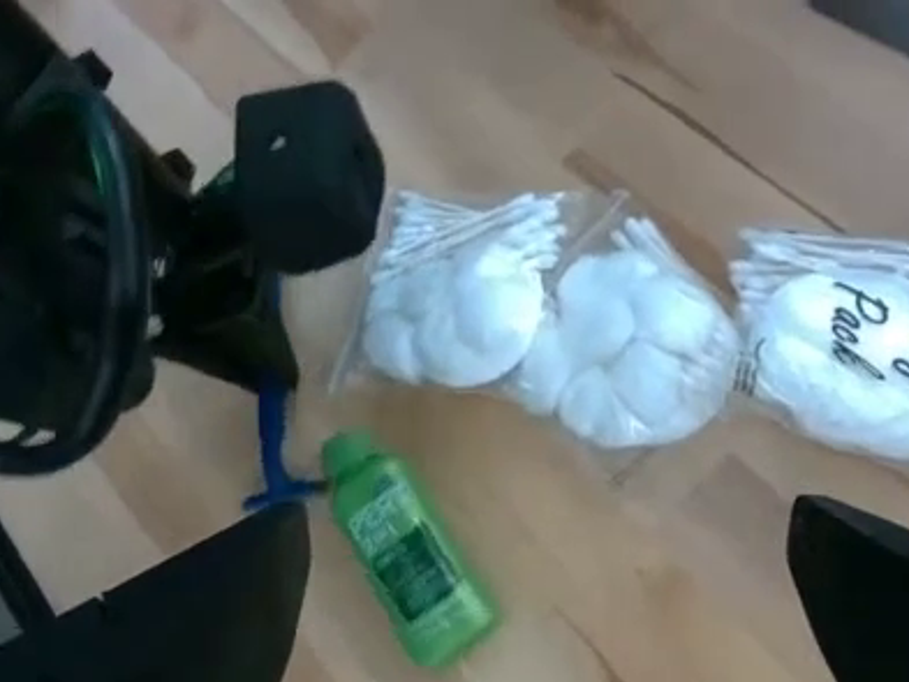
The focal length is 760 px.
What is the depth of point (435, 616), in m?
0.277
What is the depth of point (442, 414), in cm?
31.8
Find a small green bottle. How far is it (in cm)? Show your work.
Location: (424, 581)
Opposite edges: (365, 565), (441, 520)
Size in the image = sqrt((441 - 365)**2 + (565 - 520)**2) = 88 px
Actual size ~ 3.3 cm
Distance = focal length * actual size / size in the image = 760 * 3.3 / 88 = 28.5 cm
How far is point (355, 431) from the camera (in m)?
0.329
